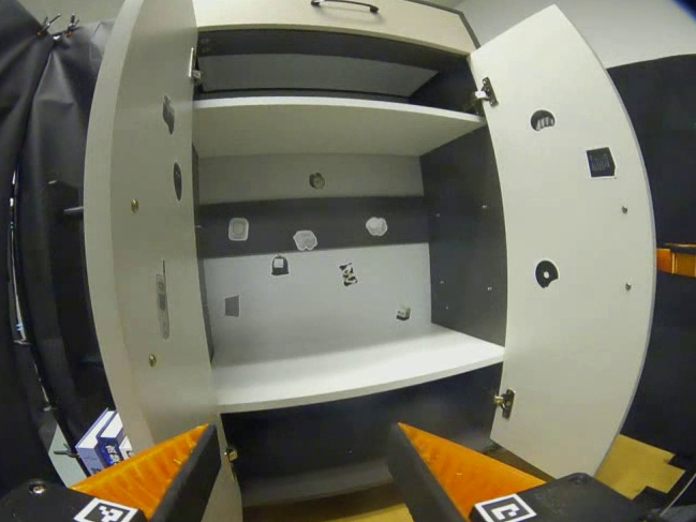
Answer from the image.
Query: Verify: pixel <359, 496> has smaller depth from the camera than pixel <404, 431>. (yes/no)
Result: No
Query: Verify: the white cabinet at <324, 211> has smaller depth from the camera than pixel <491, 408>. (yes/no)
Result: No
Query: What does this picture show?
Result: It shows an open pale cabinet with small grey, black and white stickers on its doors and back panel, seen from between two orange and black gripper fingers.
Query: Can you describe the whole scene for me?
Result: A light-coloured cabinet stands with both doors swung open, showing empty white shelves and a back panel dotted with small greyscale cutout stickers, with more stickers on the doors. Black material hangs to the left, and there is a dark surface to the right with yellowish flooring below it. Two orange and black gripper fingers with black-and-white square markers near them reach in from the bottom.
